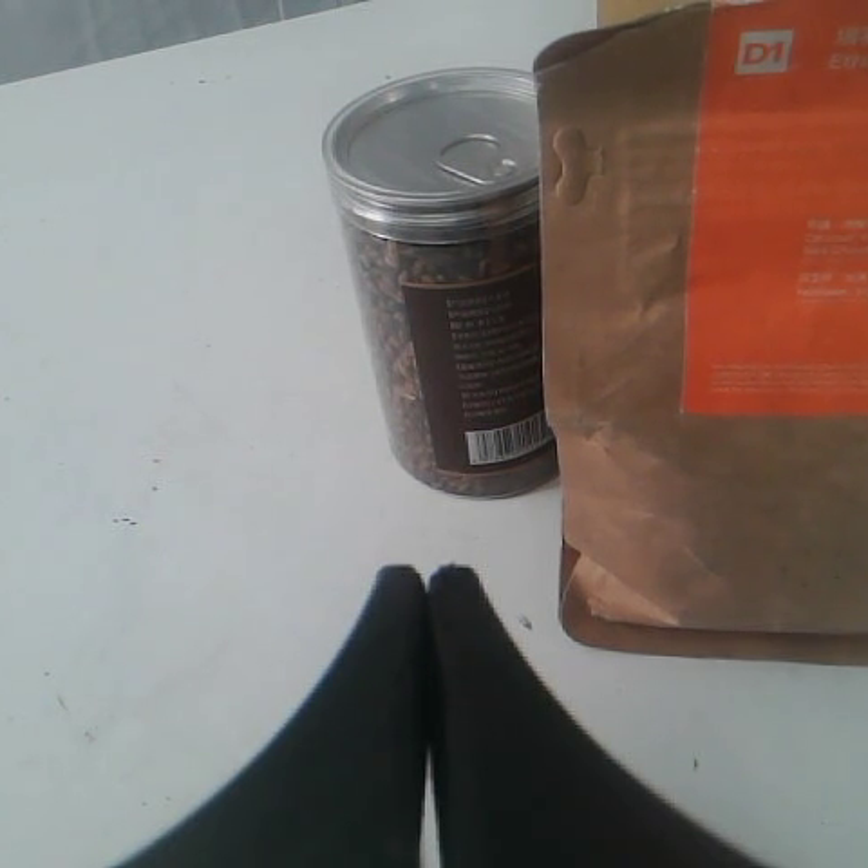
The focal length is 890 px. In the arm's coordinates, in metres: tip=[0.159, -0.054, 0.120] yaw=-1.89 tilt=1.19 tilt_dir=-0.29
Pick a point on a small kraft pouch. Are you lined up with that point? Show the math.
Small kraft pouch: at (760, 328)
Going straight down, the gripper lands: below the picture
Error right in the picture ≈ 0.071 m
Error up in the picture ≈ 0.082 m
Picture right, in the arm's axes = (cos(yaw), sin(yaw)) = (cos(-1.89), sin(-1.89)) = (-0.314, -0.949)
Picture up, in the arm's axes = (-sin(yaw), cos(yaw)) = (0.949, -0.314)
Move = error right × picture right + error up × picture up = 0.071 × (-0.314, -0.949) + 0.082 × (0.949, -0.314) = (0.056, -0.093) m
New position = tip + move = (0.159, -0.054) + (0.056, -0.093) = (0.215, -0.147) m
Distance to move = √(0.056² + (-0.093)²) = 0.109 m
Lined up (within 0.02 m)? 0.109 ≥ 0.02, so no
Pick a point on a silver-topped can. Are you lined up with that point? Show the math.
Silver-topped can: at (442, 288)
Going straight down, the gripper lands: below the picture
Error right in the picture ≈ 0.004 m
Error up in the picture ≈ 0.132 m
Picture right, in the arm's axes = (cos(yaw), sin(yaw)) = (cos(-1.89), sin(-1.89)) = (-0.314, -0.949)
Picture up, in the arm's axes = (-sin(yaw), cos(yaw)) = (0.949, -0.314)
Move = error right × picture right + error up × picture up = 0.004 × (-0.314, -0.949) + 0.132 × (0.949, -0.314) = (0.124, -0.045) m
New position = tip + move = (0.159, -0.054) + (0.124, -0.045) = (0.283, -0.099) m
Distance to move = √(0.124² + (-0.045)²) = 0.132 m
Lined up (within 0.02 m)? 0.132 ≥ 0.02, so no
